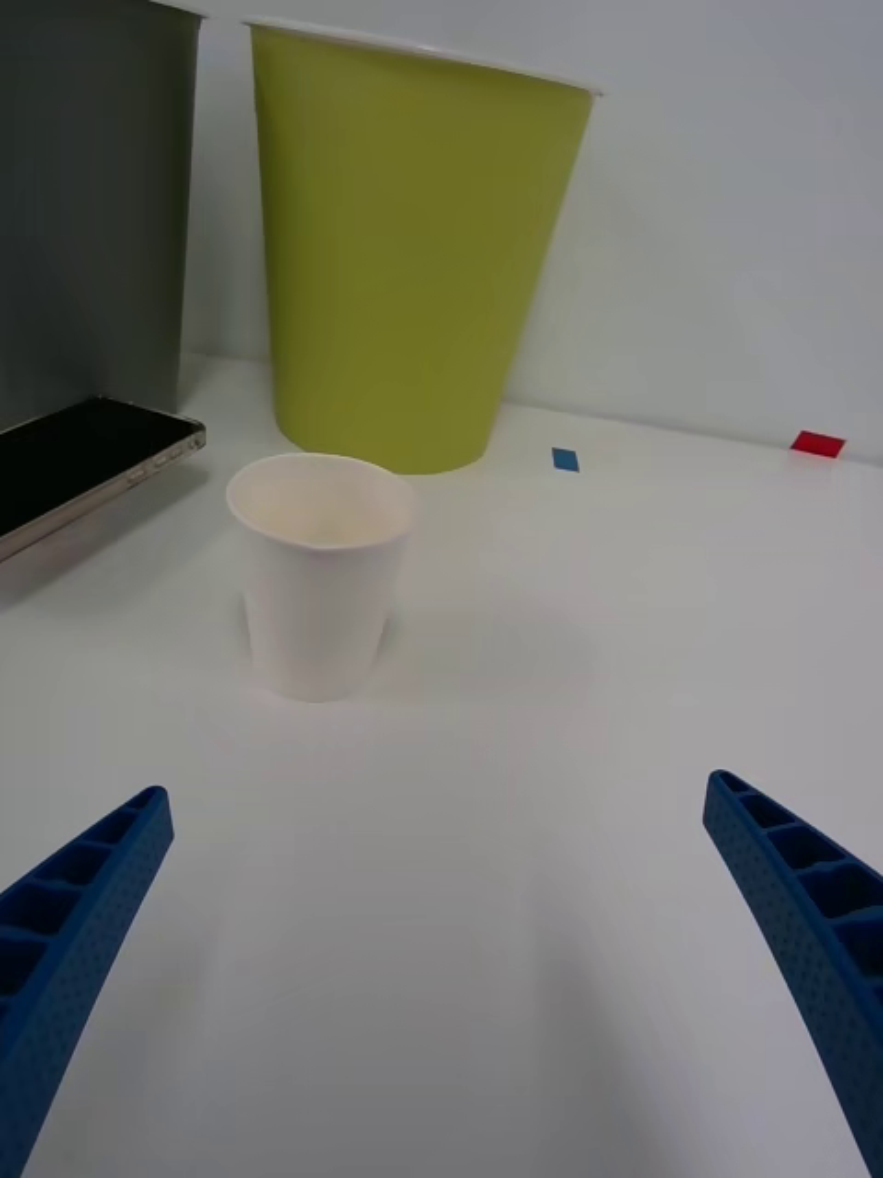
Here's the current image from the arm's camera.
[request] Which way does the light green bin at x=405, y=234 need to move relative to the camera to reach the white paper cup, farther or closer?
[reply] closer
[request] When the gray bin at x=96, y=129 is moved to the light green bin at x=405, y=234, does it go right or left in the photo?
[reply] right
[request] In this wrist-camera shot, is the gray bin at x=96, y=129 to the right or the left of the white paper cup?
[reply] left
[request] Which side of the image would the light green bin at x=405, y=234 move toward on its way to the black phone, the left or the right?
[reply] left
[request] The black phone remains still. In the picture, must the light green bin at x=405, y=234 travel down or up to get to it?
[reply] down
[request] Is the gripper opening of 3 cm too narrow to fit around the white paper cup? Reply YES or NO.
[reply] YES
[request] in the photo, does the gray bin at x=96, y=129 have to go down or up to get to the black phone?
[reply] down
